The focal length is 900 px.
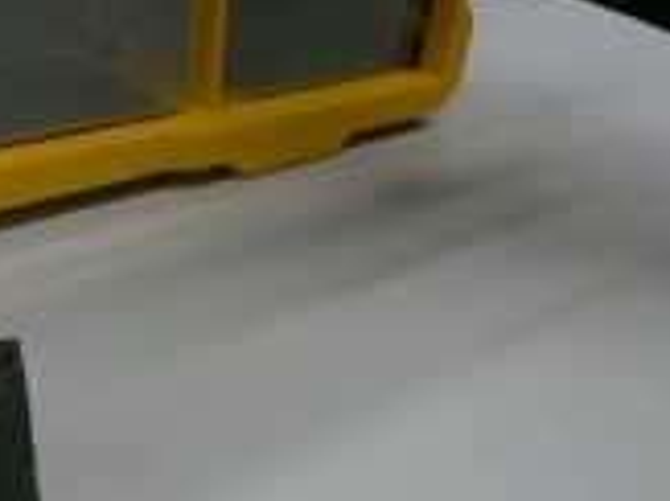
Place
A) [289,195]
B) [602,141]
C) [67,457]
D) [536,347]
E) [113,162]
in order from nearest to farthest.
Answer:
[67,457]
[536,347]
[113,162]
[289,195]
[602,141]

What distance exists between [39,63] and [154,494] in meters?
0.149

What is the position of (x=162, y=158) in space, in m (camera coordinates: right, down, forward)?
(-0.060, -0.032, 0.323)

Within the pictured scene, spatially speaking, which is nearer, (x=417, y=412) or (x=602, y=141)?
(x=417, y=412)

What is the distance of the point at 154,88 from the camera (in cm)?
32.3

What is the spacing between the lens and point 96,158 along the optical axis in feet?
0.999

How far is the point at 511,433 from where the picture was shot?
243mm

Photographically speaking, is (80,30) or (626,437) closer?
(626,437)

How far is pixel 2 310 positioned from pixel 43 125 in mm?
69

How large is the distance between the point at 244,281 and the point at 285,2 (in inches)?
4.61

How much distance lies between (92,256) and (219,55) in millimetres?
89

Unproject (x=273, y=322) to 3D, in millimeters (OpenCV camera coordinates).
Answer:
(-18, 22, 272)

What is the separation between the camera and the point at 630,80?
0.535 metres

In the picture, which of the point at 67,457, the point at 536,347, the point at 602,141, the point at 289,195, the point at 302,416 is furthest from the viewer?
the point at 602,141

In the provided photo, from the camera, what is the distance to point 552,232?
1.155 feet

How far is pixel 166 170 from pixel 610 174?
0.669ft

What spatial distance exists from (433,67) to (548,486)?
23.4 centimetres

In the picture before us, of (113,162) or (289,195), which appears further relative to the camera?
(289,195)

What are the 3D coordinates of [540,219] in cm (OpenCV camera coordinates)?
(8.3, -1.2, 36.0)

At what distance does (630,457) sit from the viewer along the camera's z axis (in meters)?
0.241

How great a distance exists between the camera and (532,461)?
9.18 inches

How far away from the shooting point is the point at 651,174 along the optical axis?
0.417 metres

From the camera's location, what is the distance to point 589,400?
261 mm
